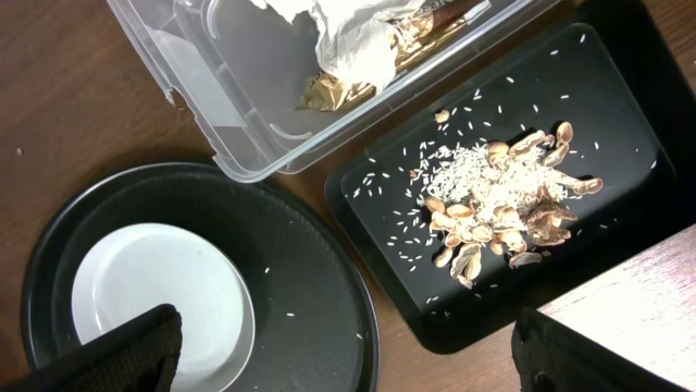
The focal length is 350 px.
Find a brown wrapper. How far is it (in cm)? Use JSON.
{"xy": [429, 28], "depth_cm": 27.4}
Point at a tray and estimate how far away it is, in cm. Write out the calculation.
Pixel: (576, 71)
Endpoints: (469, 80), (595, 275)
Size in the image = √((595 - 469)² + (275 - 80)²) = 232 px
True size ≈ 19.3 cm
Distance from the camera = focal length · true size / size in the image = 350 · 19.3 / 232 = 29.1 cm
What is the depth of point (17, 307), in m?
0.378
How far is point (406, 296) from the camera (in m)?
0.329
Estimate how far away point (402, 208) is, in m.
0.321
